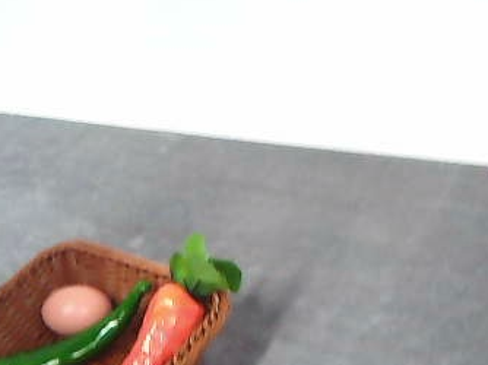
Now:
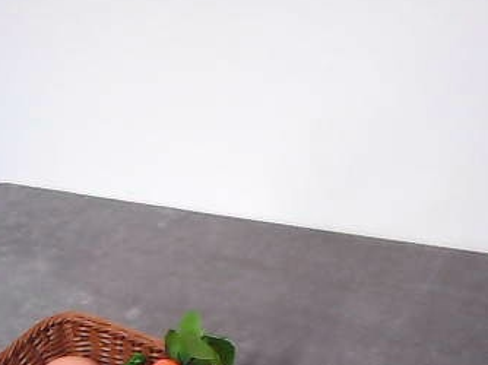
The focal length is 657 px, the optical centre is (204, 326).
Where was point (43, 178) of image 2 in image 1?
[38, 106]
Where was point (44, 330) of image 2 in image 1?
[47, 260]
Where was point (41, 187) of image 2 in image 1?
[37, 115]
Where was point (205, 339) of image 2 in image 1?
[211, 262]
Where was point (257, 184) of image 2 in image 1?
[262, 103]
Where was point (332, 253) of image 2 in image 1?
[341, 173]
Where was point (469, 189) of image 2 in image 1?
[485, 98]
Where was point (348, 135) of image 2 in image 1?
[357, 44]
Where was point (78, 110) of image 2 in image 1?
[71, 29]
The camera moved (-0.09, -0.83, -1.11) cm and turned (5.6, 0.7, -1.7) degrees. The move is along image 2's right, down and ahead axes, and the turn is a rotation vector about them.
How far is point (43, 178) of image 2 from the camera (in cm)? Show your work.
Same point in image 1: (38, 106)
Lens distortion: small
Without the rotation = (38, 106) rotated by (-5.6, -0.7, 1.7) degrees = (40, 170)
Disparity in y = 170 - 178 = -8 px, too small to triangulate
Depth by eye ≈ 94.5 cm
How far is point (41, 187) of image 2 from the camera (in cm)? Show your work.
Same point in image 1: (37, 115)
Lens distortion: small
Without the rotation = (37, 115) rotated by (-5.6, -0.7, 1.7) degrees = (38, 179)
Disparity in y = 179 - 187 = -8 px, too small to triangulate
Depth by eye ≈ 96.9 cm
